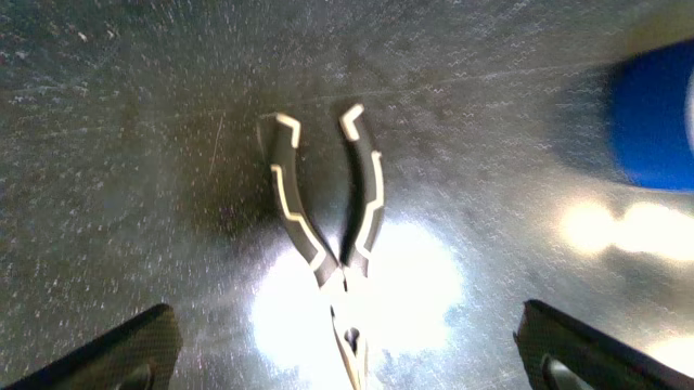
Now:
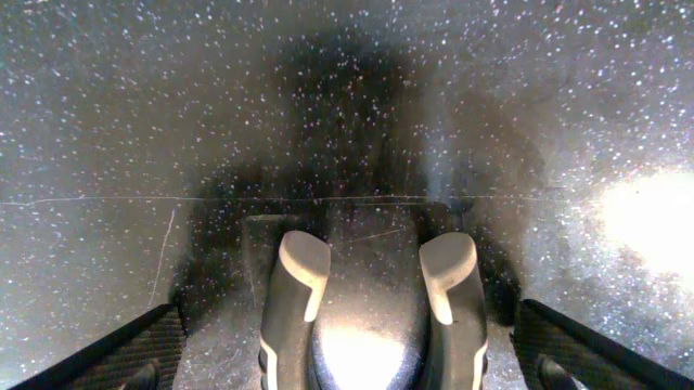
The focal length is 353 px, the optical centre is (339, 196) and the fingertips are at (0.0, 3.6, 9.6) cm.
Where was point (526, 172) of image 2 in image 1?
[379, 81]
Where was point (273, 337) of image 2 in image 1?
[278, 159]
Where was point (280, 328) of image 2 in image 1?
[281, 154]
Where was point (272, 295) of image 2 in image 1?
[275, 142]
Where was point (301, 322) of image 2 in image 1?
[290, 150]
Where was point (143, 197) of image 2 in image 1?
[207, 111]
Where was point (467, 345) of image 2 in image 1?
[367, 147]
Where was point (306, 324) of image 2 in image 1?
[292, 152]
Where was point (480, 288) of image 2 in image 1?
[369, 128]
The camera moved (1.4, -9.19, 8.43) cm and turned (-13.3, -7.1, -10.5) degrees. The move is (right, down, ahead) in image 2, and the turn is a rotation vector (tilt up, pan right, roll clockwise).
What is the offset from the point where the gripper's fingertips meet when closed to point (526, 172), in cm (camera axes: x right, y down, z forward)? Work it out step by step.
Match in image 1: (379, 81)
Lens distortion: small
Without the rotation = (379, 81) rotated by (13.3, 7.1, 10.5) degrees = (463, -8)
Shift in y = -8 - 172 = -180 px
Pixels from centre = -8 - 196 = -204 px
Depth = (focal length * move down - pixels from centre * move ahead) / shift = (353 * (-9.19) - (-204) * 8.43) / (-180) = (-3244.07 - (-1719.72)) / (-180) = -1524.35 / (-180) = 8.5 cm
Right of the camera = (x - centre x) * depth / focal length = (526 - 339) * 8.5 / 353 = 4.5 cm
Down from the camera = (y - centre y) * depth / focal length = (172 - 196) * 8.5 / 353 = -0.6 cm
Offset = (right, down, depth) - fingertips = (4.5, -0.6, 8.5) - (0.0, 3.6, 9.6) = (4.5, -4.2, -1.1) cm
Between the fingers? no
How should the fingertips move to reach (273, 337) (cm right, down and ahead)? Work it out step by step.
Match in image 1: (278, 159)
Lens distortion: small
Without the rotation = (278, 159) rotated by (13.3, 7.1, 10.5) degrees = (336, 67)
Shift in y = 67 - 337 = -270 px
Pixels from centre = 67 - 196 = -129 px
Depth = (focal length * move down - pixels from centre * move ahead) / shift = (353 * (-9.19) - (-129) * 8.43) / (-270) = (-3244.07 - (-1087.47)) / (-270) = -2156.6 / (-270) = 8.0 cm
Right of the camera = (x - centre x) * depth / focal length = (273 - 339) * 8.0 / 353 = -1.5 cm
Down from the camera = (y - centre y) * depth / focal length = (337 - 196) * 8.0 / 353 = 3.2 cm
Offset = (right, down, depth) - fingertips = (-1.5, 3.2, 8.0) - (0.0, 3.6, 9.6) = (-1.5, -0.4, -1.6) cm
Between the fingers? maybe
